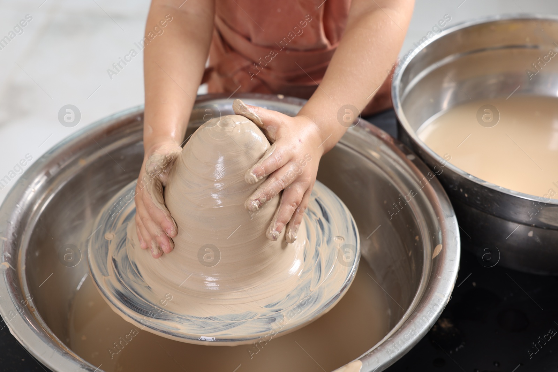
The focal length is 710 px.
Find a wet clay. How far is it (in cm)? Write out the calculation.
Location: (221, 228)
Edges: (220, 118), (221, 314)
Apparent size = √((221 - 220)² + (314 - 118)²) = 196 px
Real size ≈ 18.0 cm
Depth = focal length · real size / apparent size = 710 · 18.0 / 196 = 65.2 cm
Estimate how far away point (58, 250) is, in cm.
79.2
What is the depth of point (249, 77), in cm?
91.1
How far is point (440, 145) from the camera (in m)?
0.910
